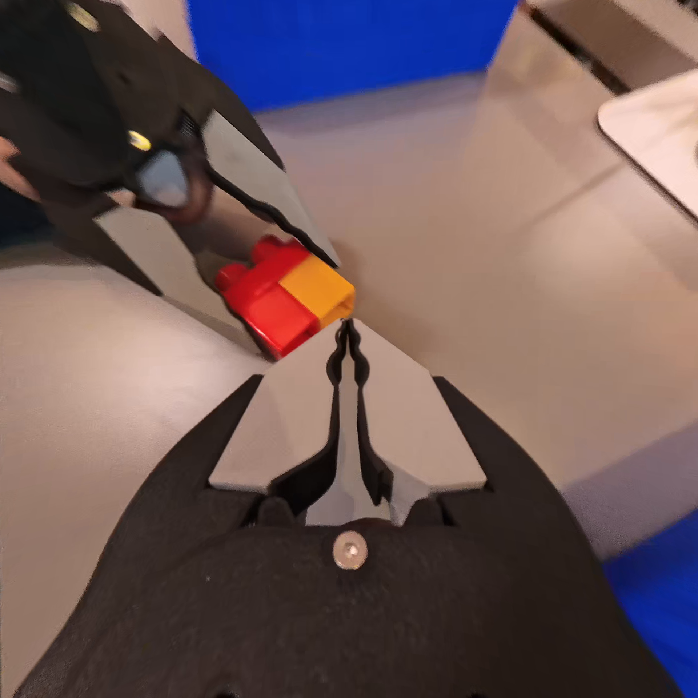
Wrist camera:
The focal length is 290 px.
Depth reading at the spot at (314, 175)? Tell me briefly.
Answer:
The spot at (314, 175) has a depth from the camera of 0.259 meters.
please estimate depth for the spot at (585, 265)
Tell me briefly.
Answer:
Seen from the camera, the spot at (585, 265) lies at a depth of 0.227 meters.
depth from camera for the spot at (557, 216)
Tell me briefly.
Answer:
The range from the camera to the spot at (557, 216) is 0.243 meters.
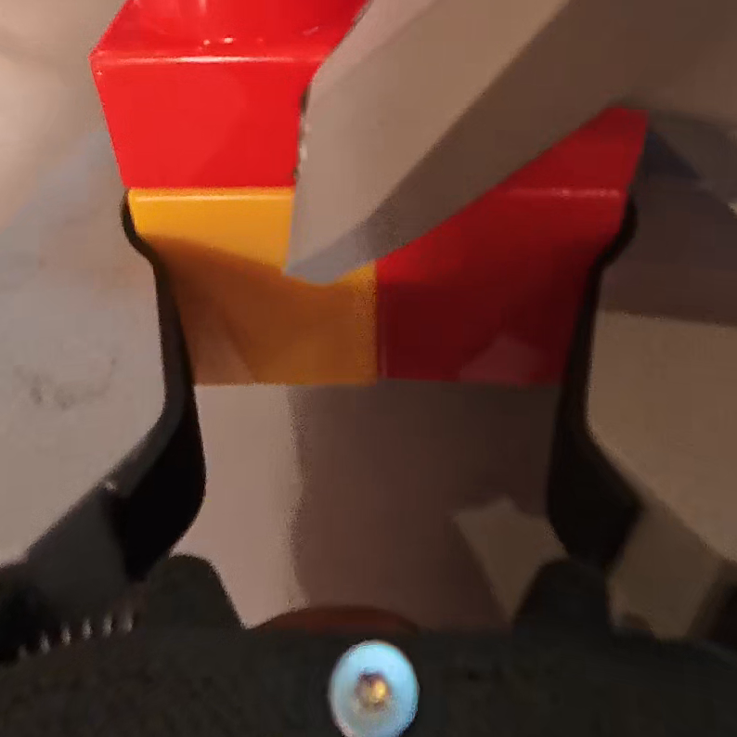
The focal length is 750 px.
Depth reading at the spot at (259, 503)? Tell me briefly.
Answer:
The spot at (259, 503) has a depth from the camera of 0.187 meters.
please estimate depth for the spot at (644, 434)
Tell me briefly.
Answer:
Seen from the camera, the spot at (644, 434) lies at a depth of 0.075 meters.
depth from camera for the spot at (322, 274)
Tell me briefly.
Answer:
The range from the camera to the spot at (322, 274) is 0.092 meters.
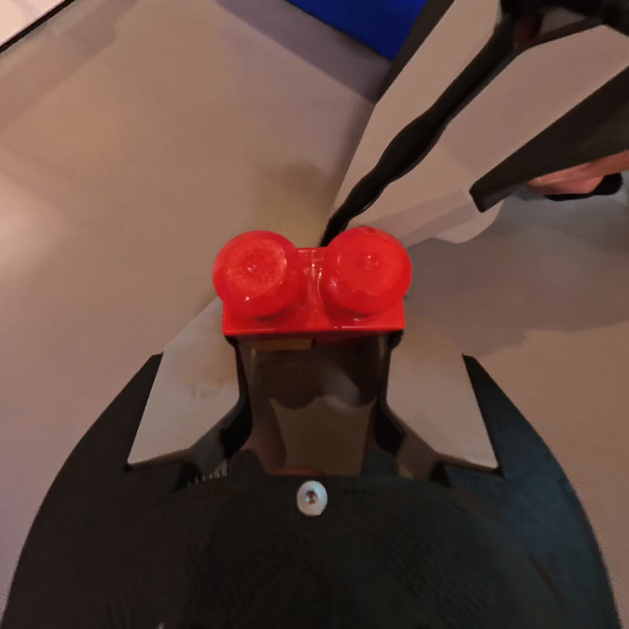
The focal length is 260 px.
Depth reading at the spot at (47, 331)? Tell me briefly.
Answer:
The spot at (47, 331) has a depth from the camera of 0.147 meters.
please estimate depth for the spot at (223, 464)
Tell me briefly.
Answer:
Seen from the camera, the spot at (223, 464) lies at a depth of 0.072 meters.
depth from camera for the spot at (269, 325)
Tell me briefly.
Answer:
The range from the camera to the spot at (269, 325) is 0.088 meters.
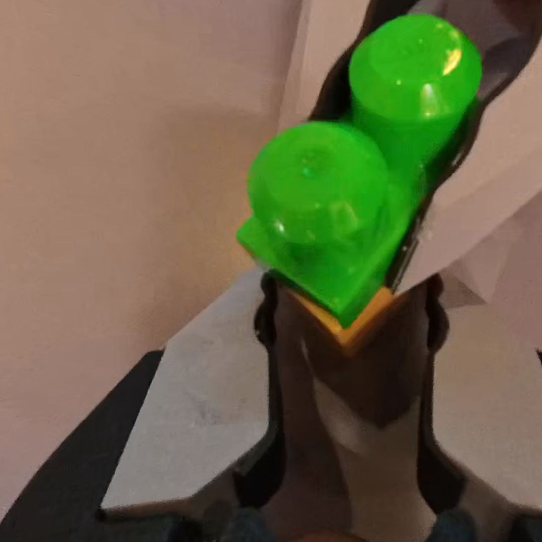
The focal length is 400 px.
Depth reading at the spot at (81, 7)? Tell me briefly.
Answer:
The spot at (81, 7) has a depth from the camera of 0.222 meters.
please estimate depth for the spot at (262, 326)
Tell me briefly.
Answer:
Seen from the camera, the spot at (262, 326) lies at a depth of 0.105 meters.
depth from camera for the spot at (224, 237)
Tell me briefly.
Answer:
The range from the camera to the spot at (224, 237) is 0.170 meters.
